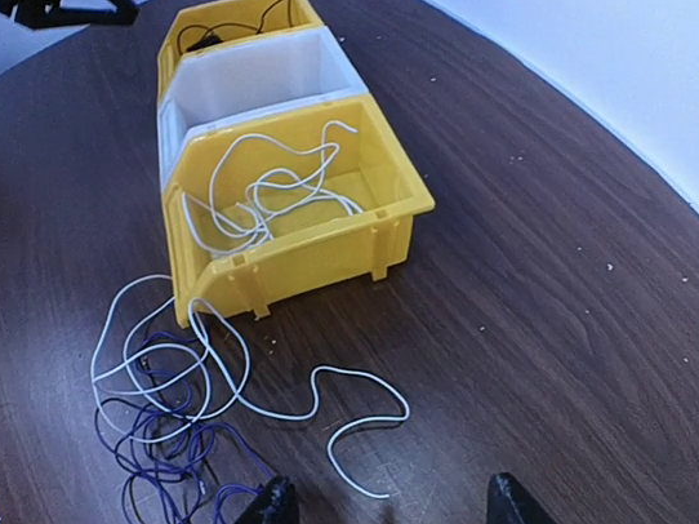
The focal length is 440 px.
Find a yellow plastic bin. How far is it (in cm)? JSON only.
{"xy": [323, 247], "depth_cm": 26.0}
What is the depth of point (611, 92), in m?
0.450
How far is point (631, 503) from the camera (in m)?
0.243
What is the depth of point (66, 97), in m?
0.438
